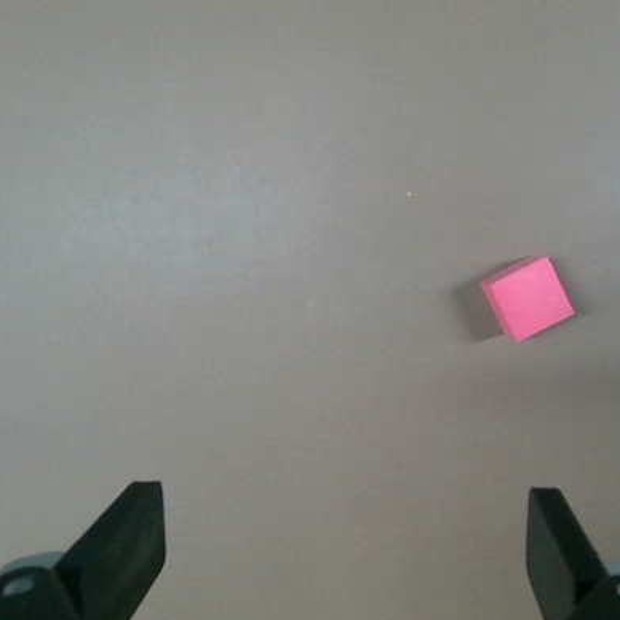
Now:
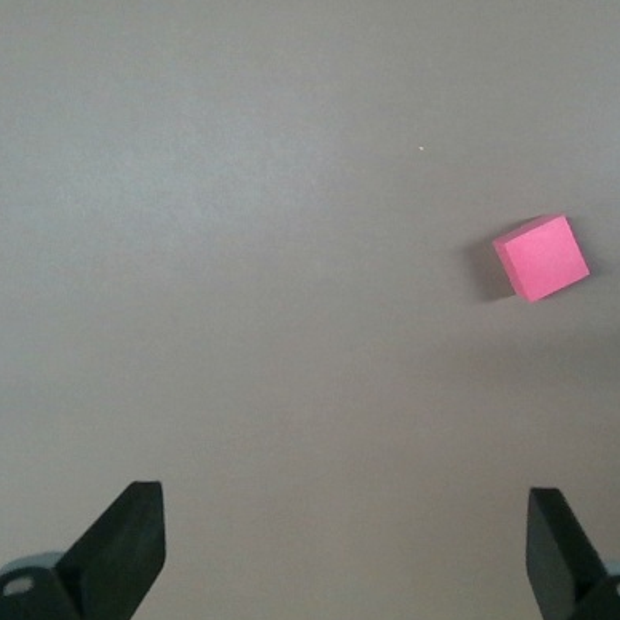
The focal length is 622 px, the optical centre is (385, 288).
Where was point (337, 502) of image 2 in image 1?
[332, 544]
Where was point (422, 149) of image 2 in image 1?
[410, 194]
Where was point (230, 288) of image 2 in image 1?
[225, 331]
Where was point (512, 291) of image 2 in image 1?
[499, 331]
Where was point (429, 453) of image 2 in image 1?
[422, 492]
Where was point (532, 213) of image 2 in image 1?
[518, 254]
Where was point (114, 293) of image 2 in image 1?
[111, 337]
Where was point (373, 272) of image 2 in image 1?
[364, 314]
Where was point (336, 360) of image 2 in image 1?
[329, 401]
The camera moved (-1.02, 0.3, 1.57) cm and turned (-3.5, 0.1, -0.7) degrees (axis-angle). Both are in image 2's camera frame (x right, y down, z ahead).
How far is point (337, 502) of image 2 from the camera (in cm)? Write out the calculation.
Same point in image 1: (332, 544)
Lens distortion: small
Corrected for the turn = (332, 544) rotated by (3.5, -0.1, 0.7) degrees = (329, 500)
Disparity in x = 329 - 337 = -8 px, too small to triangulate
Depth by eye ≈ 64.2 cm
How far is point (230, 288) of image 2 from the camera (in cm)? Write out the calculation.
Same point in image 1: (225, 331)
Lens distortion: small
Corrected for the turn = (225, 331) rotated by (3.5, -0.1, 0.7) degrees = (224, 291)
Disparity in x = 224 - 230 = -6 px, too small to triangulate
Depth by eye ≈ 61.6 cm
